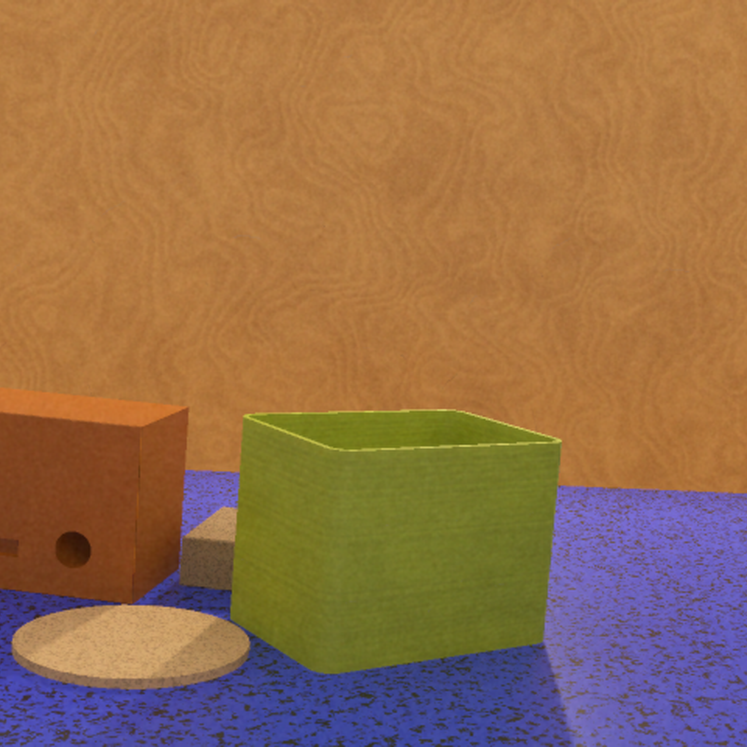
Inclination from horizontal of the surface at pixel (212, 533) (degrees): 1
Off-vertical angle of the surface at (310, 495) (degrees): 0
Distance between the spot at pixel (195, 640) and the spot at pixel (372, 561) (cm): 8
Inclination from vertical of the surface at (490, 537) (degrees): 0
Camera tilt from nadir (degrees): 83
